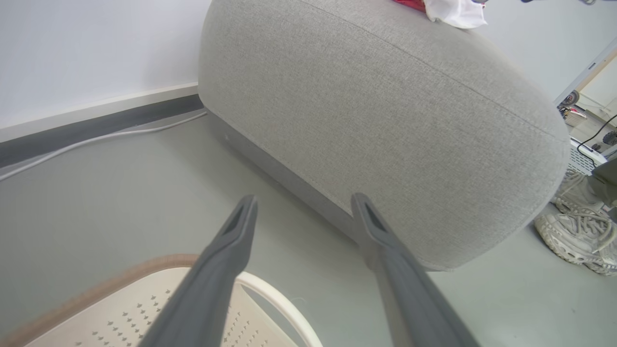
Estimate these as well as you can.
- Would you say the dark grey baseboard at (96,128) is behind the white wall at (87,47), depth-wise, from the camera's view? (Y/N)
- Y
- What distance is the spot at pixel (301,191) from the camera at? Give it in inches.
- I'd say 15.6 inches.
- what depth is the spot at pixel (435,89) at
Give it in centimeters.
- Looks like 24.8 centimeters.
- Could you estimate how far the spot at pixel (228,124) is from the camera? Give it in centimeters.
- Estimated at 41.7 centimeters.
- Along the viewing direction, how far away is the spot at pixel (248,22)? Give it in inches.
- 12.6 inches, roughly.
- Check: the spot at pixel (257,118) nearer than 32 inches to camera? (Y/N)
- Y
